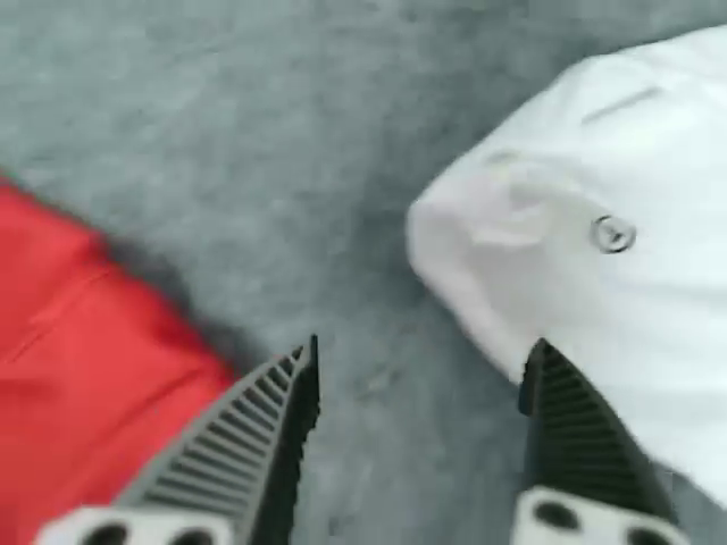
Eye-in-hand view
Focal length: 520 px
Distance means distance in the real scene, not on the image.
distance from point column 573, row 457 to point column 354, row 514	5 in.
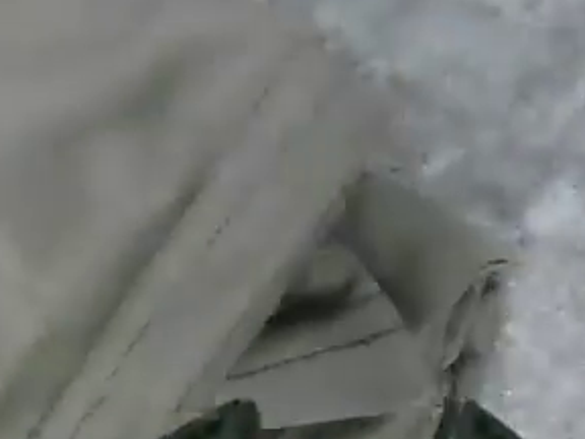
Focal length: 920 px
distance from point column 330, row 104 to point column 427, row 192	1 in.
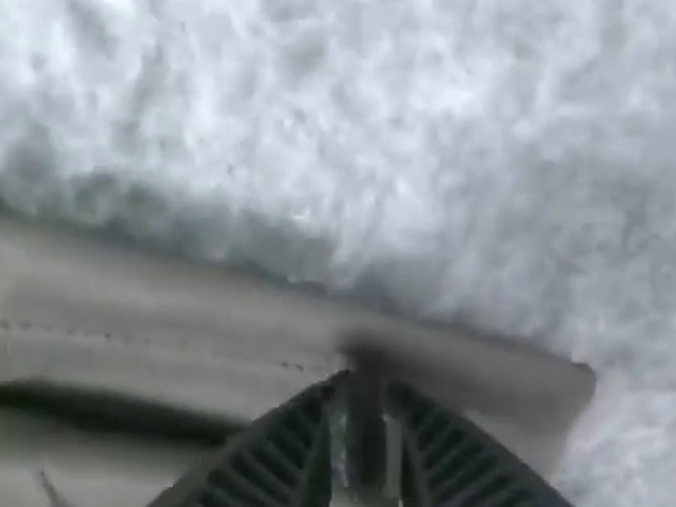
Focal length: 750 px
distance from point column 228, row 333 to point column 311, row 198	1 in.
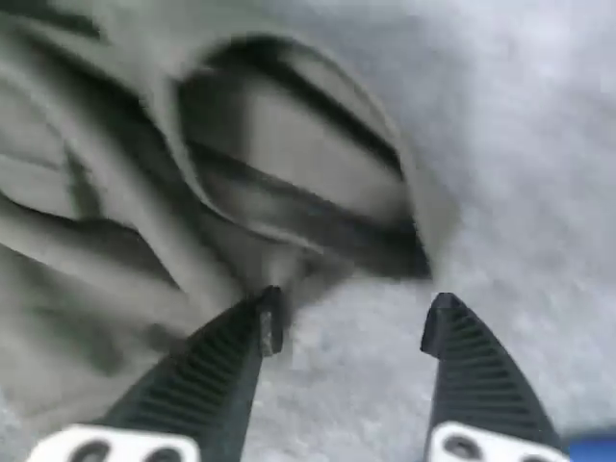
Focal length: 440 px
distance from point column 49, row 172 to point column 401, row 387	6 in.
